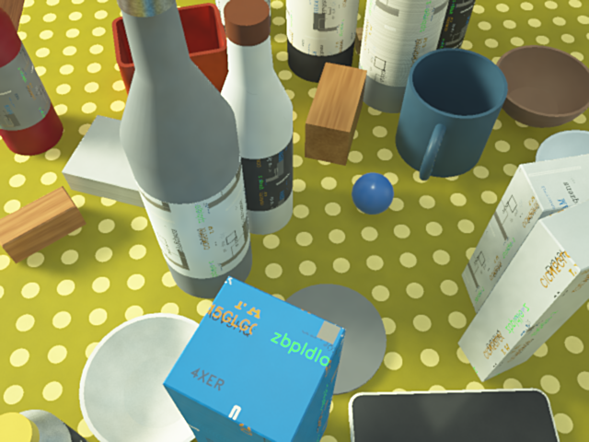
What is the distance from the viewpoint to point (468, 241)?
556 mm

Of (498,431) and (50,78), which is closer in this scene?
(498,431)

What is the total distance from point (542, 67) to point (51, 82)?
54.9 cm

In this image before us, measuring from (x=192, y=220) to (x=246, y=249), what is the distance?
0.09m

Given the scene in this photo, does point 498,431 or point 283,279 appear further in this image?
point 283,279

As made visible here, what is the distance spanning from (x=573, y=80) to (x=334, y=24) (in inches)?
10.50

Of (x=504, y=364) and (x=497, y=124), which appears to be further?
(x=497, y=124)

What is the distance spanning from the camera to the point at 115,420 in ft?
1.50

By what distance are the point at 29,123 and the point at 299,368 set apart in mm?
426

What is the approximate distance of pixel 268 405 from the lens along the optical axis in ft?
0.90

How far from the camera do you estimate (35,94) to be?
563 millimetres

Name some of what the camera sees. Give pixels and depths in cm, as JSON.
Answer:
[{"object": "block", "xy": [40, 225], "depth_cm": 52.7}]

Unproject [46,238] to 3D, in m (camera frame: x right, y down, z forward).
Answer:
(-0.228, 0.016, 0.542)

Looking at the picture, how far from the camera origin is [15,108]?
55.4 centimetres

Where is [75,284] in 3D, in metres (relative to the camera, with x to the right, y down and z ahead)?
(-0.198, 0.057, 0.531)

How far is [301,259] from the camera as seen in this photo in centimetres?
54.5

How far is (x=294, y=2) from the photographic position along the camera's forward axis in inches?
23.33

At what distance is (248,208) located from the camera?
0.53 meters
